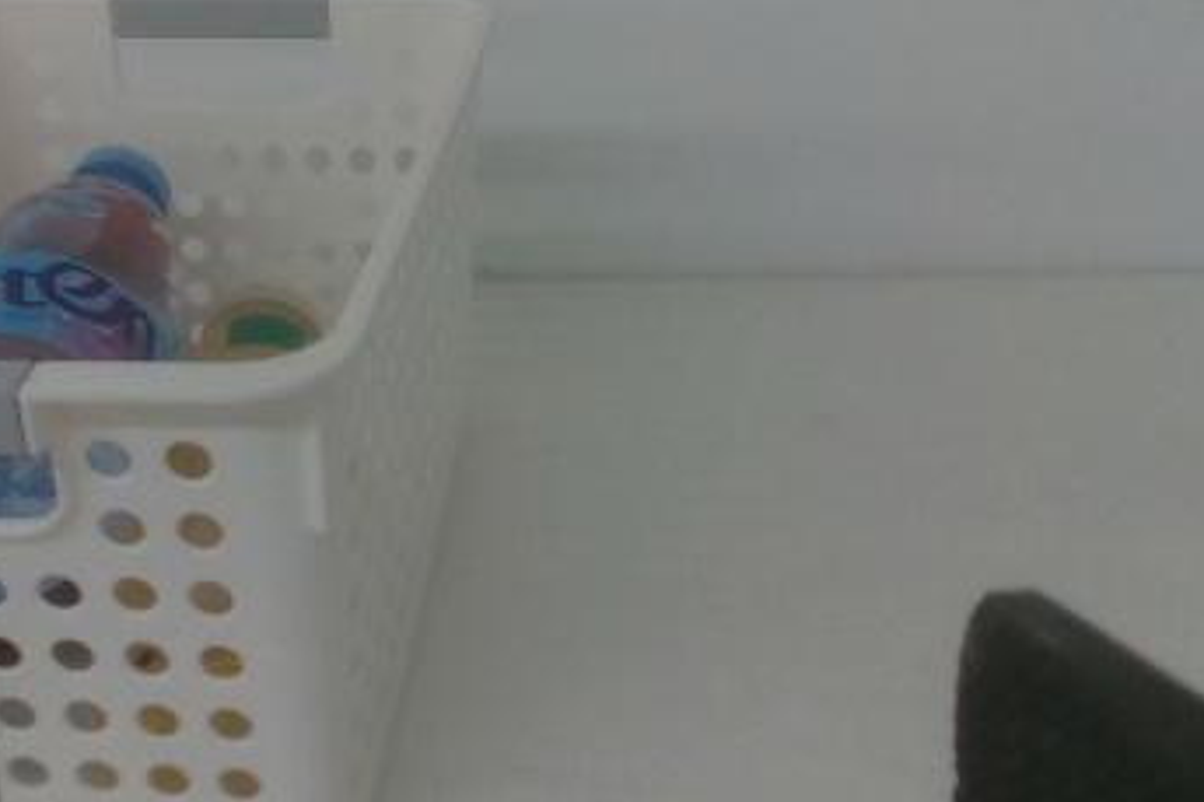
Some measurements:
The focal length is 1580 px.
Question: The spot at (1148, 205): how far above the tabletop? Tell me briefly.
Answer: Its height is 24 millimetres.

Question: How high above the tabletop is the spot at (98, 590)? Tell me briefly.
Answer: Its height is 99 millimetres.

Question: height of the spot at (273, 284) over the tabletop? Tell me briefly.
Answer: Its height is 43 millimetres.

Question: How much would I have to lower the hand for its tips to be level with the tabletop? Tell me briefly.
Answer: The tips are 189 millimetres up.

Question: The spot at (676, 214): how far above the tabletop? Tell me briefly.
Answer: It's 23 millimetres up.

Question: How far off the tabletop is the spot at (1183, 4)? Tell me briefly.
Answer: Its height is 104 millimetres.

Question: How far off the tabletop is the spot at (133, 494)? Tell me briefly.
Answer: It's 123 millimetres up.

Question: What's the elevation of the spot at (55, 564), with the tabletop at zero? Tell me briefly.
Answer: Its height is 106 millimetres.

